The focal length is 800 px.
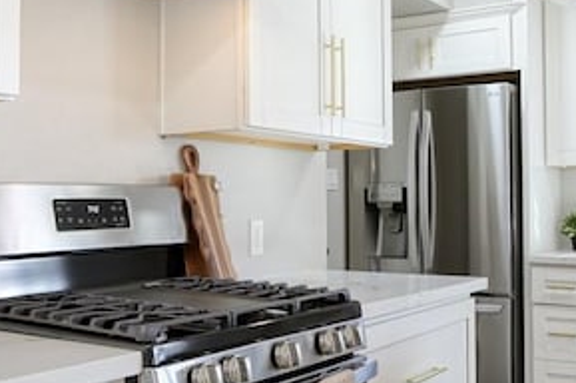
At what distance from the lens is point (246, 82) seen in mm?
2273

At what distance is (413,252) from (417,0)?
1327 mm

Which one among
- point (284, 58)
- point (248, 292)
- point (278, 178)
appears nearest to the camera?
point (248, 292)

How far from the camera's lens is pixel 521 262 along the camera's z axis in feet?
13.8

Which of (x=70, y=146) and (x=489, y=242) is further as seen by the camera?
(x=489, y=242)

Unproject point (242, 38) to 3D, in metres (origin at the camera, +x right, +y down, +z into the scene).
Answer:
(-0.13, -0.44, 2.28)

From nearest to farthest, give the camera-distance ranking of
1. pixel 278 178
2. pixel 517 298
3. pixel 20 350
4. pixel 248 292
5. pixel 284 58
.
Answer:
pixel 20 350 < pixel 248 292 < pixel 284 58 < pixel 278 178 < pixel 517 298

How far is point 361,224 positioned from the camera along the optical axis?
4514 mm

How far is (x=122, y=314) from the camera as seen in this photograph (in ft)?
5.31

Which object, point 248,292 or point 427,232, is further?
point 427,232

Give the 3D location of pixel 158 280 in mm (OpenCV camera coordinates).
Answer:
(-370, 252, 2262)

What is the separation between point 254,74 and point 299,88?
0.26 m

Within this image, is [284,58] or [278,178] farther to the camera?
[278,178]

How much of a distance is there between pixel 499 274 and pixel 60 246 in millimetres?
2786

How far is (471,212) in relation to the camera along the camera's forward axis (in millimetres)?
4242

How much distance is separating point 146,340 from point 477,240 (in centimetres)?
304

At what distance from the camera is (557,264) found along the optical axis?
4123 mm

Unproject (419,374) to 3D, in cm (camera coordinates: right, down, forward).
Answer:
(39, 54, 244)

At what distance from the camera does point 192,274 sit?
240 centimetres

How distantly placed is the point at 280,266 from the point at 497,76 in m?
2.01

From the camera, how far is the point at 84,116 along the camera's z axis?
7.08 feet

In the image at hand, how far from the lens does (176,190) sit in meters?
2.37

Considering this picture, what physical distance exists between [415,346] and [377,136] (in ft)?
2.75
